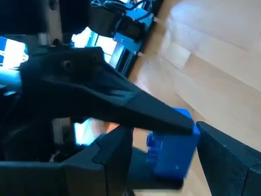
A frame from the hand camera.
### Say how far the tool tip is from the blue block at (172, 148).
0.5 in.

